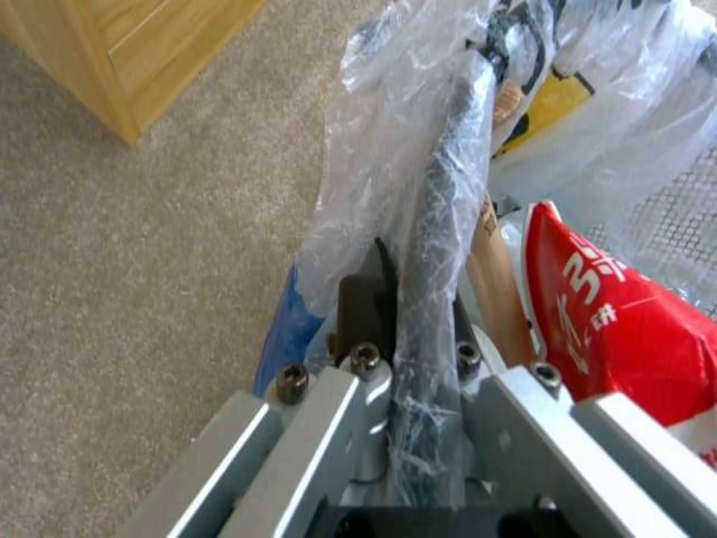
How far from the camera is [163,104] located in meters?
0.415

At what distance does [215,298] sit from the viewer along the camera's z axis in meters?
0.361

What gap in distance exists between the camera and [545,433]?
72mm

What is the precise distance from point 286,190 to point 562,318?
0.334 m

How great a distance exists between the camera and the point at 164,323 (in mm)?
346

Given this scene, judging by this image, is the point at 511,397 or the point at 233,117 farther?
the point at 233,117

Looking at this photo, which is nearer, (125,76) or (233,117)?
(125,76)

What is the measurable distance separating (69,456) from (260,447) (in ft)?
1.068

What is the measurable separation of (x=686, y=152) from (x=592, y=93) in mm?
54

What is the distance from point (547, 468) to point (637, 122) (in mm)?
140

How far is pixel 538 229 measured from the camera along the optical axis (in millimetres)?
142

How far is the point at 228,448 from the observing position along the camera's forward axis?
0.074 meters

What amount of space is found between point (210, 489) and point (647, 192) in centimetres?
20.4

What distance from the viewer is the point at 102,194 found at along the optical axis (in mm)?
379

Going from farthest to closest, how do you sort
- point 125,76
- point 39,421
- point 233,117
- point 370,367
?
point 233,117 → point 125,76 → point 39,421 → point 370,367

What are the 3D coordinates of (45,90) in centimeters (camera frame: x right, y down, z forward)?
(-35.1, -15.2, 40.7)

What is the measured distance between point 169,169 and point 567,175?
1.253 ft

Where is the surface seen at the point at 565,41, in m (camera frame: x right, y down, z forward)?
(0.077, -0.064, 0.135)

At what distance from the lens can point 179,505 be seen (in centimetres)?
6.4

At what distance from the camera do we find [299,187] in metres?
0.414

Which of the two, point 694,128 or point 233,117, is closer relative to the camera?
point 694,128

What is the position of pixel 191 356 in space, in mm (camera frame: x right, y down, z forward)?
(-156, 60, 341)

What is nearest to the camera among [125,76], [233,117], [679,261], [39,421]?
[679,261]
